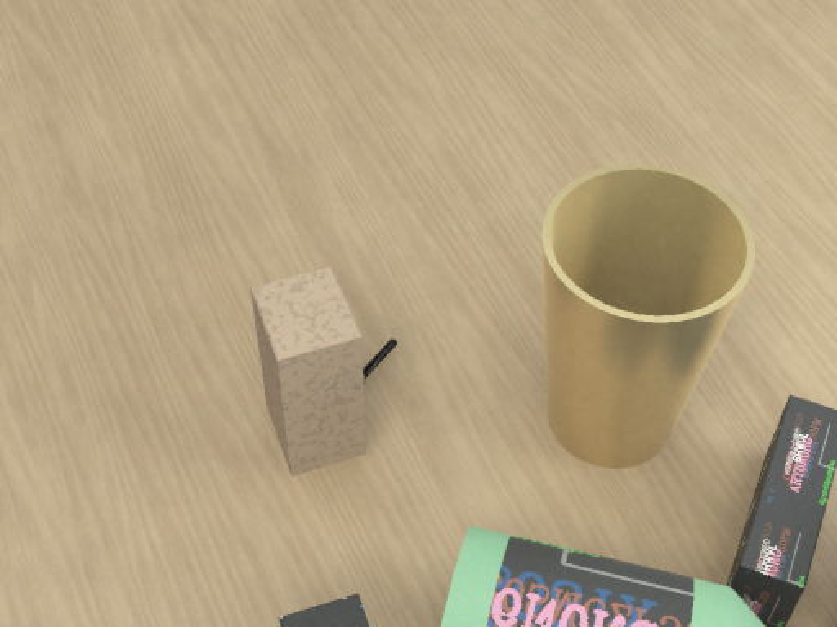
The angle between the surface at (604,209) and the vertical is 6 degrees.
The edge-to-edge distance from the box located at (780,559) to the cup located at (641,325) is 3.5 cm.
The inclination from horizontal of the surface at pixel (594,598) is 6 degrees.
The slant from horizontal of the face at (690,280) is 84 degrees.
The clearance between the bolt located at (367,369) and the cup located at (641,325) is 7.2 cm.
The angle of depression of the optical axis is 51 degrees.
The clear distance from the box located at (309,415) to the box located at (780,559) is 15.7 cm.
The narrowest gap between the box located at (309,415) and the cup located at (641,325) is 7.2 cm.
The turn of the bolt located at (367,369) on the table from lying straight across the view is 54 degrees.
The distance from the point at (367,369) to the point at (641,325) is 15.8 cm.
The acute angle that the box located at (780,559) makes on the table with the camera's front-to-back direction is 22 degrees.
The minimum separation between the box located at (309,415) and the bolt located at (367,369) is 0.5 cm.
